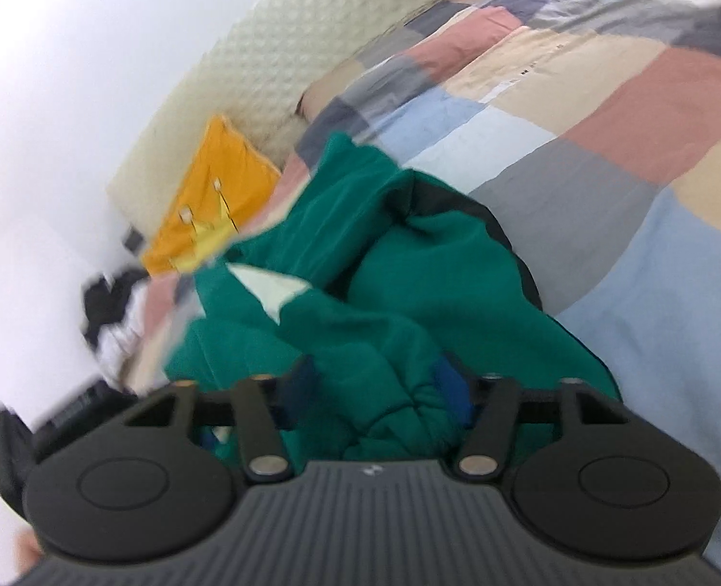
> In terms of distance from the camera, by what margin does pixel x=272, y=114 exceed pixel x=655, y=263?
I'd say 0.826 m.
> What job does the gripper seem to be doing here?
Handling or folding clothing on a bed
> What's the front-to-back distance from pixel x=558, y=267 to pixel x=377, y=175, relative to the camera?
Just about 0.149 m.
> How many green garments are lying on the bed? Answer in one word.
One
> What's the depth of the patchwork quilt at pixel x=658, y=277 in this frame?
Its depth is about 0.146 m.
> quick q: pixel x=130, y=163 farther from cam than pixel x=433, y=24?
yes
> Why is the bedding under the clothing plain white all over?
It isn't; it has multicoloured patches.
